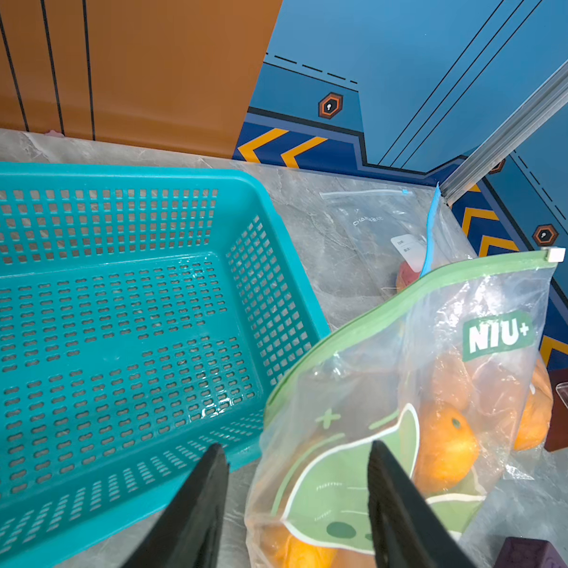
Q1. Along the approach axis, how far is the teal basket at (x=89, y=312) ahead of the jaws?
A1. 8.3 in

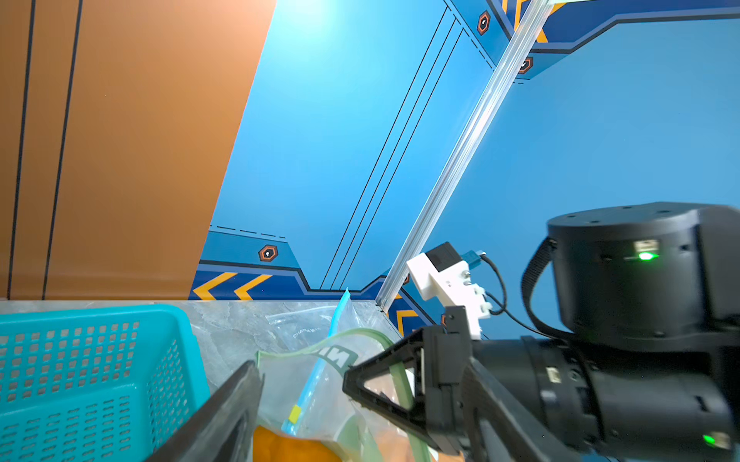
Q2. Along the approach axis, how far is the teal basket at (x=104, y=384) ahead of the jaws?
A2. 6.1 in

